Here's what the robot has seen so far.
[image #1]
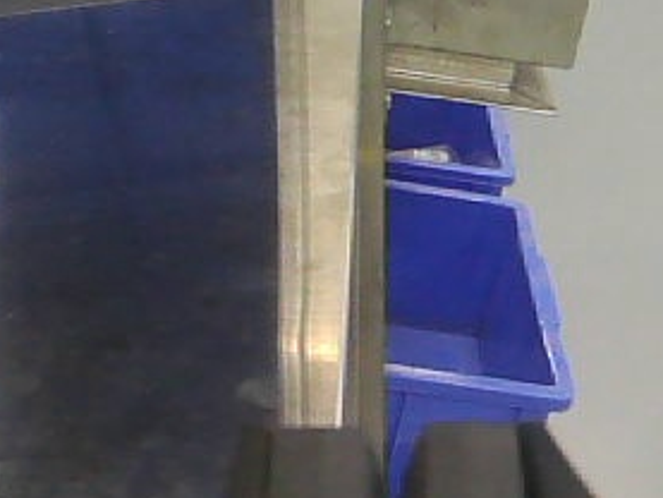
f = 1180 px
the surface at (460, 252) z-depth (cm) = 150.6
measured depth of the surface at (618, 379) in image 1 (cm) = 158.9
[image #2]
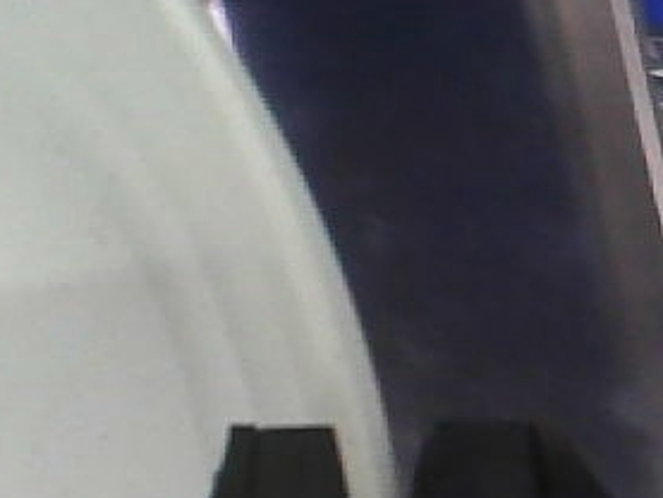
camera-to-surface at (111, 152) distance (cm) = 14.3
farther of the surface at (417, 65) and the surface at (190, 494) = surface at (417, 65)
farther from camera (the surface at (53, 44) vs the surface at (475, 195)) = surface at (475, 195)
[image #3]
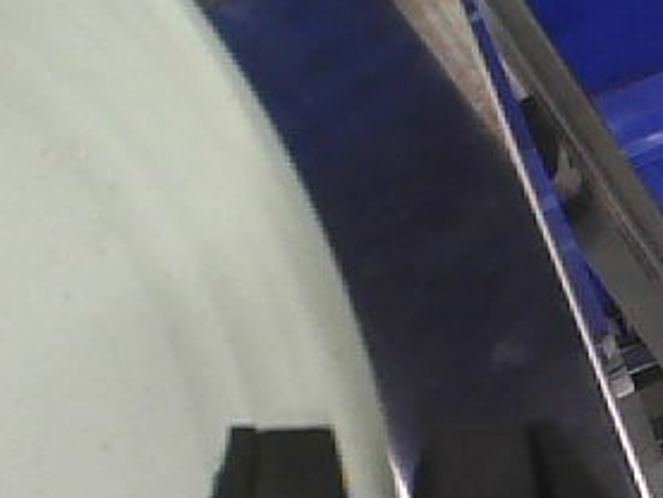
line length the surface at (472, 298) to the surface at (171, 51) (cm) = 28.0
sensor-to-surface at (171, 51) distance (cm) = 11.7
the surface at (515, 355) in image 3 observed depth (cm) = 36.6
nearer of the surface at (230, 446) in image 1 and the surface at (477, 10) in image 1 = surface at (230, 446) in image 1
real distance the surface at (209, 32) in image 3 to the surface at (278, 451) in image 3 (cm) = 3.9
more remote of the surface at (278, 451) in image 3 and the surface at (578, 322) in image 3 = surface at (578, 322) in image 3
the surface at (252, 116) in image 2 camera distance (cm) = 11.5
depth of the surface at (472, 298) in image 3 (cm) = 38.8
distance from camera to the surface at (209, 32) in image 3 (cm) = 11.1
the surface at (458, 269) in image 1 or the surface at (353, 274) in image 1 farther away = surface at (458, 269) in image 1
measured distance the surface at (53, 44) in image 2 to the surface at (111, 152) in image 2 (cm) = 1.4
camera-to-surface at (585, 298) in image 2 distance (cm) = 31.4
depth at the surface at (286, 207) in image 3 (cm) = 11.1
